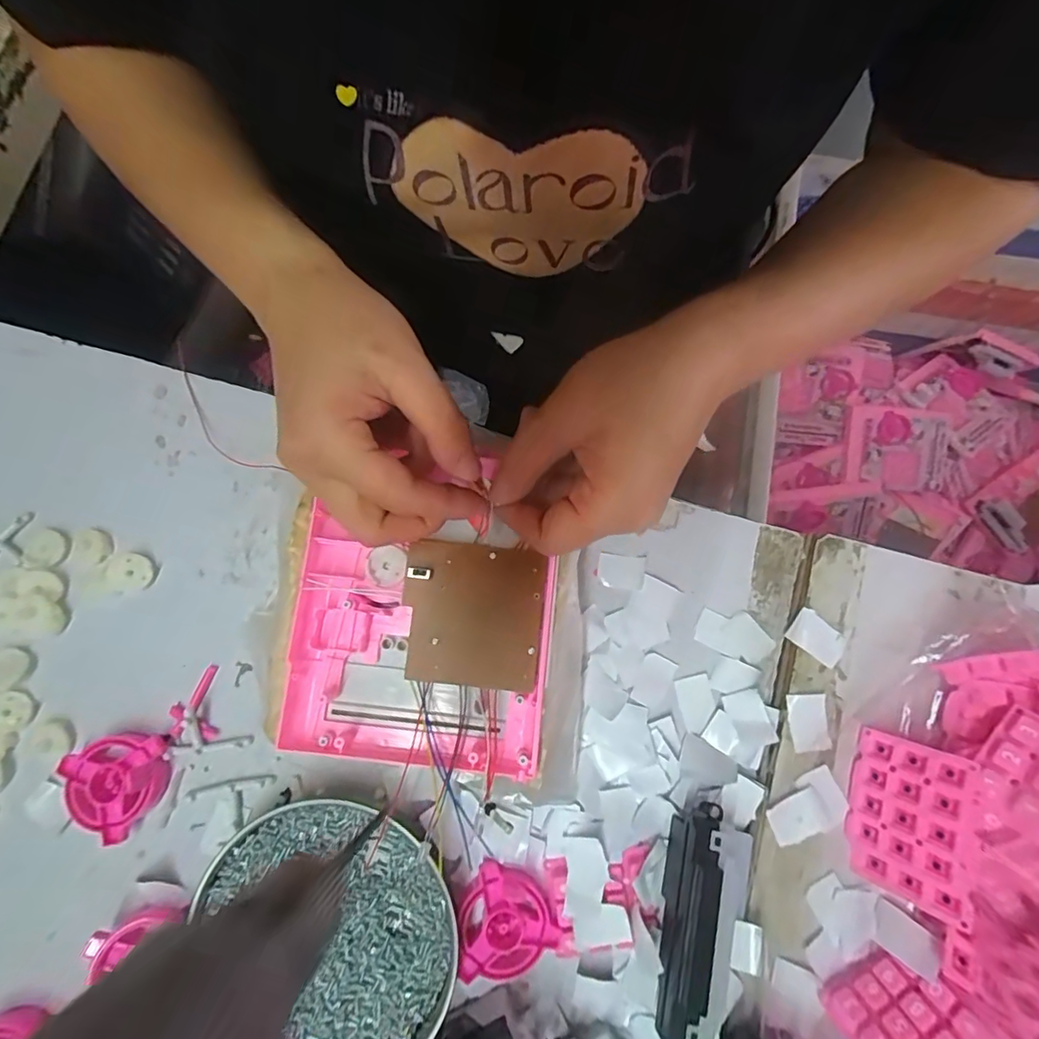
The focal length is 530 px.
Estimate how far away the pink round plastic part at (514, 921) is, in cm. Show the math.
Endpoints: (495, 860), (495, 982)
True span ≈ 6.4 cm
Apparent span = 982 - 860 = 122 px
Depth = focal length × true span / apparent span = 530 × 6.4 / 122 = 27.8 cm
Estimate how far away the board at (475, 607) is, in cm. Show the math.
Endpoints: (475, 543), (475, 687)
True span ≈ 7.7 cm
Apparent span = 687 - 543 = 144 px
Depth = focal length × true span / apparent span = 530 × 7.7 / 144 = 28.3 cm
